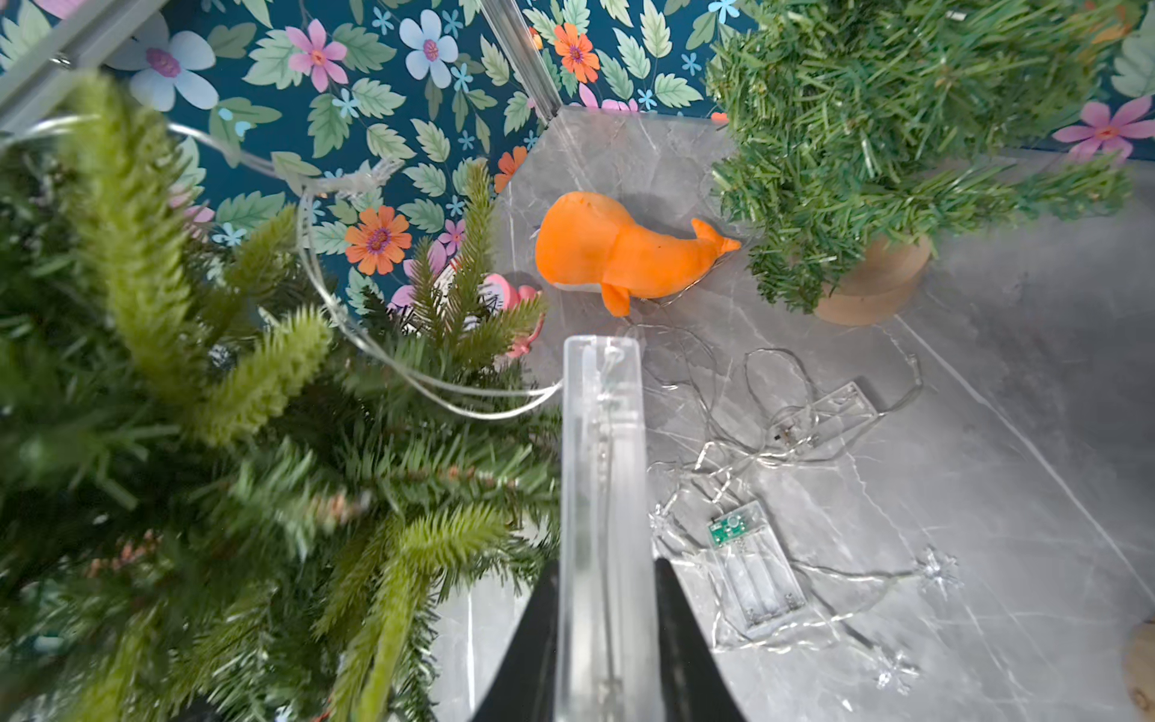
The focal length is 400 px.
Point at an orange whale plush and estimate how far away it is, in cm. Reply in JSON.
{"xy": [612, 250], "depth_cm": 43.6}
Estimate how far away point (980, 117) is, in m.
0.185
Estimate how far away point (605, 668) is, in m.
0.066
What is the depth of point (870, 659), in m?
0.284
